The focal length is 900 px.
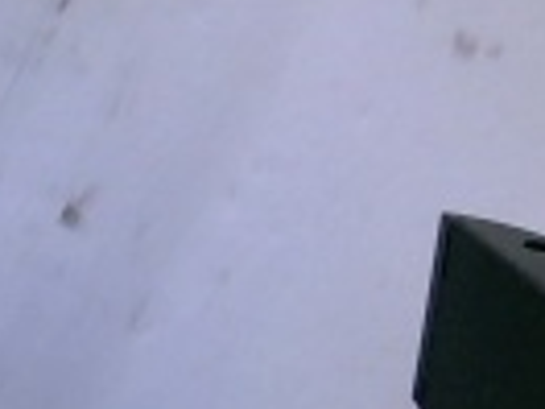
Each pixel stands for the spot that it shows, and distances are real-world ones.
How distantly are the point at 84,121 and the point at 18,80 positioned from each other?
2.8 cm

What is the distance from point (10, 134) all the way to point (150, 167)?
5.2 centimetres

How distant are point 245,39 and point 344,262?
8.4 cm

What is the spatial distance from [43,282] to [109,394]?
0.05 m

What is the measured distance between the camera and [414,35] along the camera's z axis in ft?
1.07

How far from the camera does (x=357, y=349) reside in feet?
1.04

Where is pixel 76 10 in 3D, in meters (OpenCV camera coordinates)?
(-0.070, -0.070, 0.317)

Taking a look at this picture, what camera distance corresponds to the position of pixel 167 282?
12.31 inches

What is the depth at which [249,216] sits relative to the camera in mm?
317

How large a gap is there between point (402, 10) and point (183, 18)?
74 millimetres

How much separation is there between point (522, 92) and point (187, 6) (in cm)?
11.5

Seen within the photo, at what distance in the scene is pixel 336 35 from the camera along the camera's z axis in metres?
0.33

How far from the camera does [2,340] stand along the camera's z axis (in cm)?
30.5

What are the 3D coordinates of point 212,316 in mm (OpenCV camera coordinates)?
(-21, 38, 313)

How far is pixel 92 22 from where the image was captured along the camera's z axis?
31.7 centimetres

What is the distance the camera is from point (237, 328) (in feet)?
1.03

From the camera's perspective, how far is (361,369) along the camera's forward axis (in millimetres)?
317

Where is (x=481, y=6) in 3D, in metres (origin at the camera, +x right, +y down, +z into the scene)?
(0.067, -0.066, 0.330)
